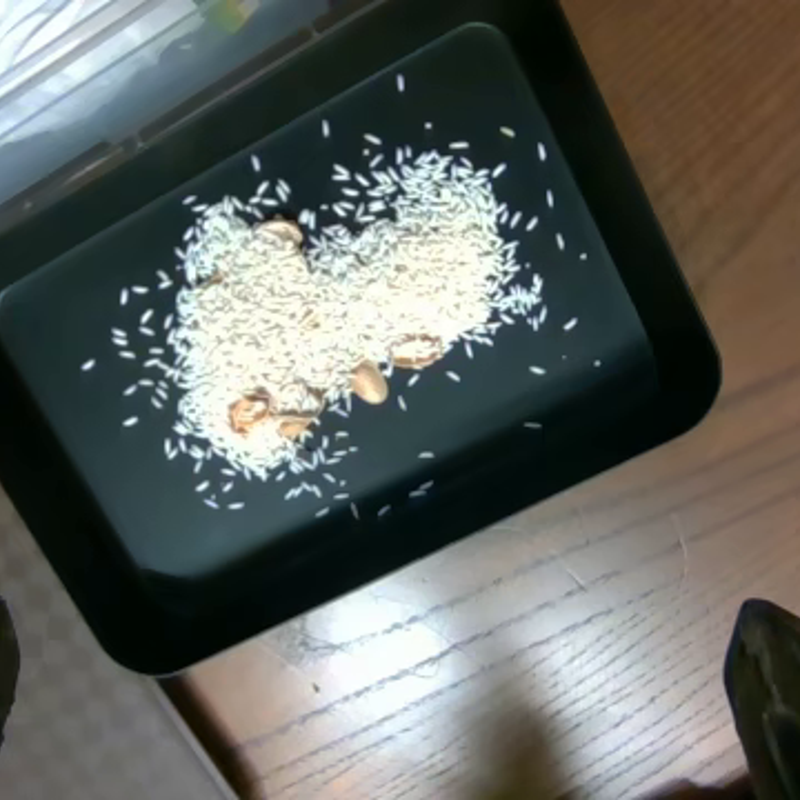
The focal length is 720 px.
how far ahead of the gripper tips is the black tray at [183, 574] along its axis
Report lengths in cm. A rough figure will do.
20

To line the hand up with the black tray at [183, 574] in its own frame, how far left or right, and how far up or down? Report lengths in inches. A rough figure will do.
3 left and 6 down

